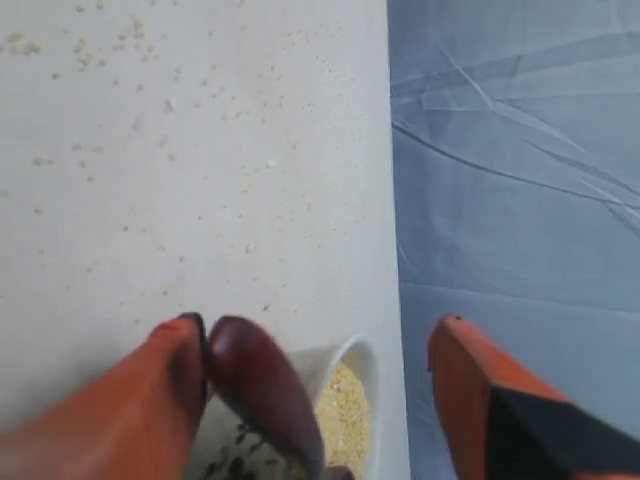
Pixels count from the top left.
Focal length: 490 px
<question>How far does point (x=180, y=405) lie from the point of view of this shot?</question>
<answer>9.9 cm</answer>
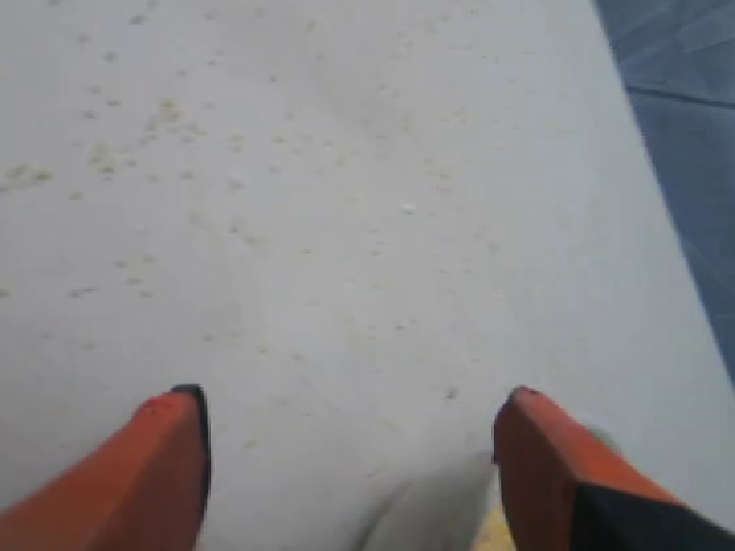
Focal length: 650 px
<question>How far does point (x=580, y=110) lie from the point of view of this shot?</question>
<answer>32.2 cm</answer>
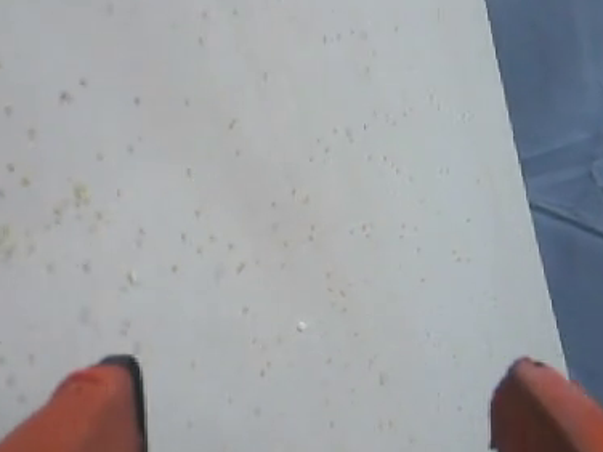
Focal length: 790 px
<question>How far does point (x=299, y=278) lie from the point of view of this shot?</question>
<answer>23.9 cm</answer>
